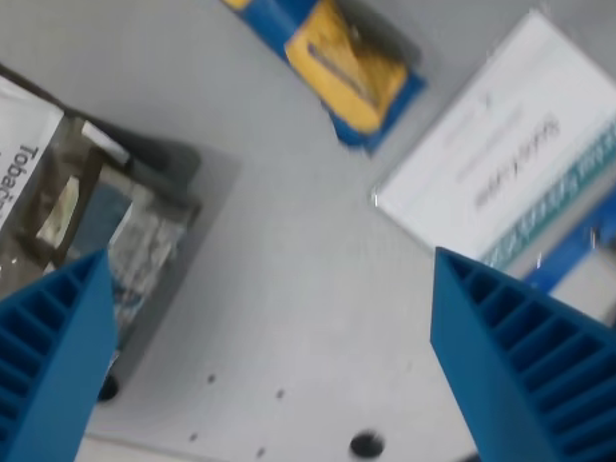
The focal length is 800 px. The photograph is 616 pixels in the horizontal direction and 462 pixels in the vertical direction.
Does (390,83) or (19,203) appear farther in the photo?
(19,203)

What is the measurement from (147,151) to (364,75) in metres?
0.104

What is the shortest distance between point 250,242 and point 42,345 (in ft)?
0.834

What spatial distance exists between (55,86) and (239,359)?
15.6cm

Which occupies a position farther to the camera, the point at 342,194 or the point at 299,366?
the point at 299,366

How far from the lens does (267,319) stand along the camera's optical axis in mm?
391

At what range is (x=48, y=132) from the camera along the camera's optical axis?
0.352 meters

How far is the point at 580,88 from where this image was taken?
1.165ft

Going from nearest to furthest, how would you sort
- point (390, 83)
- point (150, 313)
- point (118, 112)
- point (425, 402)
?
1. point (390, 83)
2. point (118, 112)
3. point (150, 313)
4. point (425, 402)

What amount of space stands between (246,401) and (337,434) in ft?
0.168

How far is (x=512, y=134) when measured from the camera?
36.1 cm

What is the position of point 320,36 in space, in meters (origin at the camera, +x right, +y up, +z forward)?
(0.004, 0.074, 0.311)

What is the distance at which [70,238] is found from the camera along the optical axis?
0.352 metres

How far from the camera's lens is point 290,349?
1.303 ft

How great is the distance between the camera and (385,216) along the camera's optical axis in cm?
37.3

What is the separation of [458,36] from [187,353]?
194 mm

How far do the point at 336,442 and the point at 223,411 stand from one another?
0.200 ft

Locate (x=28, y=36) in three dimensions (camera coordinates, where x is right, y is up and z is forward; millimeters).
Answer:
(-116, 81, 338)

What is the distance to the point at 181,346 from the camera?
0.394 meters

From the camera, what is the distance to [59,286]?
13.3 cm

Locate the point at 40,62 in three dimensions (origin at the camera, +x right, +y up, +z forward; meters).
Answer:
(-0.113, 0.071, 0.342)

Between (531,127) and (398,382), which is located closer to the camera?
(531,127)

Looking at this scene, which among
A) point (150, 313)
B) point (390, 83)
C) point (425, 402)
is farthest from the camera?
point (425, 402)
